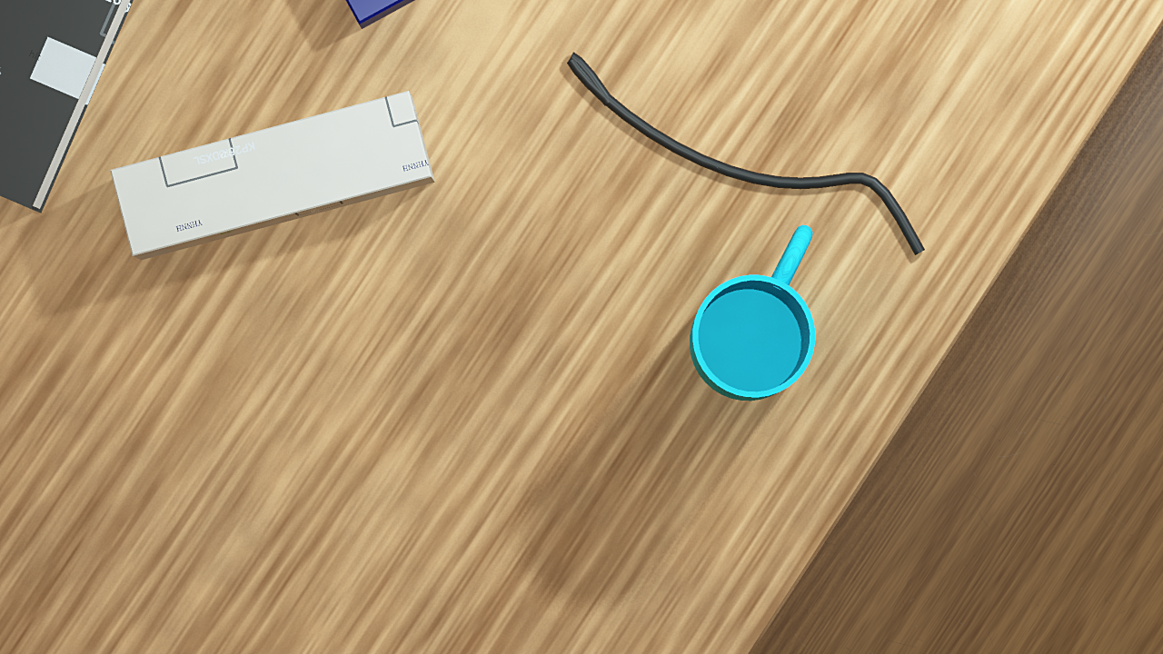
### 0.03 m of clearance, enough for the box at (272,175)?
no

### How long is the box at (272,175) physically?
0.17 m

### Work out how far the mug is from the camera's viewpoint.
1.88 m

